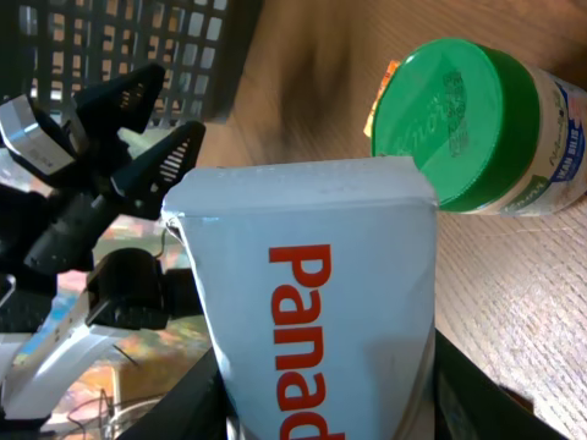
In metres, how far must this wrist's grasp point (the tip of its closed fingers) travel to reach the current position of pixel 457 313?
0.17

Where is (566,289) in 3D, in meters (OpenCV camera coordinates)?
(0.129, 0.033, 0.177)

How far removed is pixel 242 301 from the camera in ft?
0.23

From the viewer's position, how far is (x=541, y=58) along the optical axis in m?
0.19

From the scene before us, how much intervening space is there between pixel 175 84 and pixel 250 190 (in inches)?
19.13

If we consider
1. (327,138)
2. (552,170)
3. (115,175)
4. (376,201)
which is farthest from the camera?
(327,138)

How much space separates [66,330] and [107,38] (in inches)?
12.78

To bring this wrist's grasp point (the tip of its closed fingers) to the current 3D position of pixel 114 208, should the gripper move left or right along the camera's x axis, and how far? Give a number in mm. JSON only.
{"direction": "left", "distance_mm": 148}

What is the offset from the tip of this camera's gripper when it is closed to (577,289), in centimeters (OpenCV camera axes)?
(12.5, -0.3, 7.8)

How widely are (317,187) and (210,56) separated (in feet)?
1.60

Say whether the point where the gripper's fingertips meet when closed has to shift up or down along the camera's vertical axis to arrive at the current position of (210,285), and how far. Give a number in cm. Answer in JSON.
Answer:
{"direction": "up", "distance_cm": 2.3}

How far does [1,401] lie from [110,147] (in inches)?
13.48

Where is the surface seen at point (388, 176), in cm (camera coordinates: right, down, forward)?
(1.7, -0.8, 7.0)

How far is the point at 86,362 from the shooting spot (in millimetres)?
467

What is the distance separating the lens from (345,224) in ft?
0.22

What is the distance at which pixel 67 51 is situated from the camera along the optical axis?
44.1 centimetres

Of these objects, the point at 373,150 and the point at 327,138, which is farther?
the point at 327,138

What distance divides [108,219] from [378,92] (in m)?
0.24

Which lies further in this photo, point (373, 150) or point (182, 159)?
point (182, 159)

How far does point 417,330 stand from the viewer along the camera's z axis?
0.07 meters

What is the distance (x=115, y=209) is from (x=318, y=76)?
0.696 feet

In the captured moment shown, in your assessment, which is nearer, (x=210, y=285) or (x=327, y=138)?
(x=210, y=285)

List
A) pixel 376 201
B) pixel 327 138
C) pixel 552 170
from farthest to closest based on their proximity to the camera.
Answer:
pixel 327 138 > pixel 552 170 > pixel 376 201

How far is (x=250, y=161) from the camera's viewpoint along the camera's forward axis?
0.50 meters

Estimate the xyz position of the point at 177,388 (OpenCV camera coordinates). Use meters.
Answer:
(-0.020, 0.030, 0.071)

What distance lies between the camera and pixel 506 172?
0.434 ft

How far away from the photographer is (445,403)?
0.233 feet
